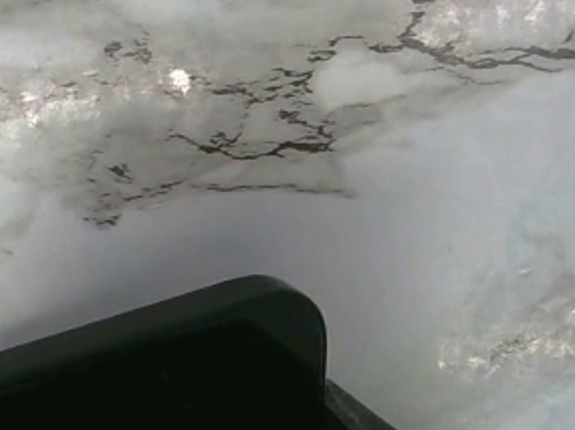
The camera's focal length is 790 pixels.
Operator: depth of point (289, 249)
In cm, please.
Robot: Looks like 14.6 cm.
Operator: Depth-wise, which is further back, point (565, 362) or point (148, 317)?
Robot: Point (565, 362) sits farther back.
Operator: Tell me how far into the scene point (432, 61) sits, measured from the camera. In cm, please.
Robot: Around 13.9 cm.
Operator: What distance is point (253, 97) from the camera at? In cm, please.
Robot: Looks like 14.0 cm.
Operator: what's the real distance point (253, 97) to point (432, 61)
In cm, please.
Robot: It's about 3.0 cm.
